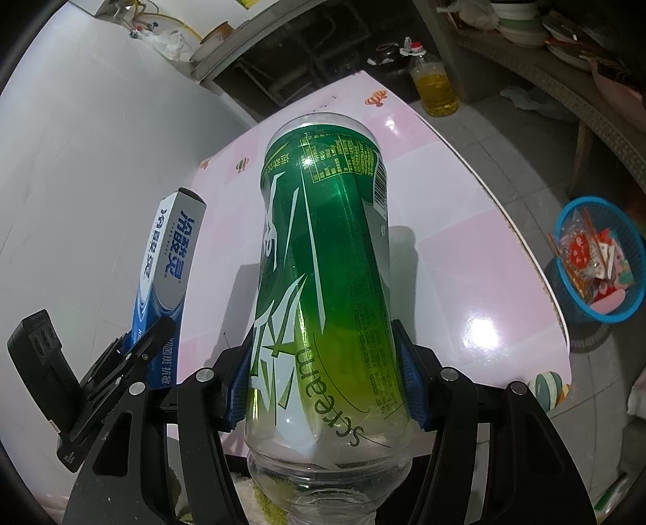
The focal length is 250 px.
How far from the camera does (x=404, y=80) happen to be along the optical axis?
868mm

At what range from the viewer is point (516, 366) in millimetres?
109

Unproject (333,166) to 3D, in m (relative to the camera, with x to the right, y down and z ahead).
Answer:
(0.001, -0.042, 0.100)

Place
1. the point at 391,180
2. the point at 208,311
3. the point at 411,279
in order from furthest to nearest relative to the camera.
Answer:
1. the point at 208,311
2. the point at 391,180
3. the point at 411,279

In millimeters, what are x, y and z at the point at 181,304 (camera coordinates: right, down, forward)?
(-124, 32, 177)

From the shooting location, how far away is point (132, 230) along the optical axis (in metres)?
0.454

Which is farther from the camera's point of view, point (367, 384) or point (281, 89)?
point (281, 89)

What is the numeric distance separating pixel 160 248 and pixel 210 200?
35.9 cm

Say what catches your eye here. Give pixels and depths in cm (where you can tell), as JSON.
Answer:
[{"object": "blue basket", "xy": [565, 282]}, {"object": "green bottle", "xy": [323, 258], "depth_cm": 9.0}]

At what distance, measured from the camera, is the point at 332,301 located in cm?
8.5

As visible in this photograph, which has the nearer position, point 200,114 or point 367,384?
point 367,384

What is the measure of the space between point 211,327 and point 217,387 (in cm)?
24.7

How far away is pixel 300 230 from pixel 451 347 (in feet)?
0.386

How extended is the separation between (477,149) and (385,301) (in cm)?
90.1

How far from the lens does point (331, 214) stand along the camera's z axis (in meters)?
0.095

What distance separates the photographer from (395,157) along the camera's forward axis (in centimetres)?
23.5

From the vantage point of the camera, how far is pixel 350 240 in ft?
0.306

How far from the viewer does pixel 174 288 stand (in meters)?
0.173
